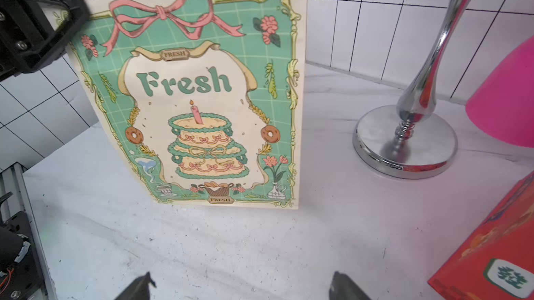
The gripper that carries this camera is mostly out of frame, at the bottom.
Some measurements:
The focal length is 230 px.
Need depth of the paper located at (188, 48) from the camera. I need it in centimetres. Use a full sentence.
The camera is separated from the paper by 19.7 cm.
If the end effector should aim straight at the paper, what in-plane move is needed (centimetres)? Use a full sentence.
The in-plane displacement between the gripper axis and the paper amounts to 4.6 cm to the left and 7.9 cm up.
